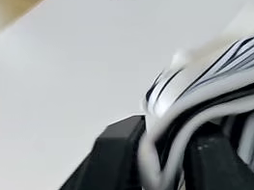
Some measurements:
(1) please estimate depth for the spot at x=152, y=132
(1) 4.0 centimeters
(2) 5.7 centimeters
(3) 2.8 centimeters
(4) 8.1 centimeters
Solution: (4)
(2) Work out how far the spot at x=177, y=149 is from the camera's viewpoint.
(1) 7.8 centimeters
(2) 1.4 centimeters
(3) 4.3 centimeters
(4) 2.4 centimeters
Solution: (1)
(3) Using depth, how far is the spot at x=189, y=149 from the spot at x=208, y=122?
Solution: 1.5 centimeters
